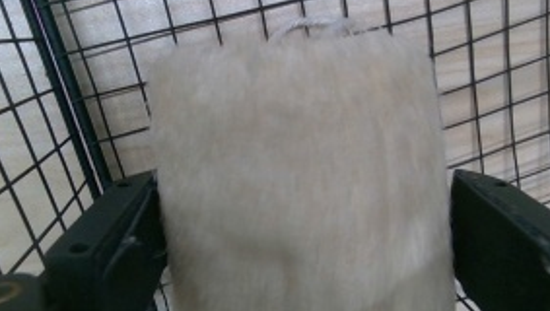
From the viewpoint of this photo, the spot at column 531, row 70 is 14.2cm away.
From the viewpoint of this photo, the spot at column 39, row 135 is 12.4cm away.
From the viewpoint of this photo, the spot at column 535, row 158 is 15.0cm away.
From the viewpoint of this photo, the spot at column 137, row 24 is 12.1cm away.
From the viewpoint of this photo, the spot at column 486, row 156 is 14.8cm away.
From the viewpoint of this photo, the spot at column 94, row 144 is 12.5cm away.
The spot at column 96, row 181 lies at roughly 12.8cm from the camera.
